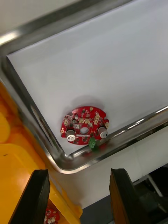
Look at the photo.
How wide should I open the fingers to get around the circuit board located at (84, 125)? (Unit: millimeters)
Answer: about 90 millimeters
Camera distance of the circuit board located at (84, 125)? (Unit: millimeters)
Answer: about 260 millimeters
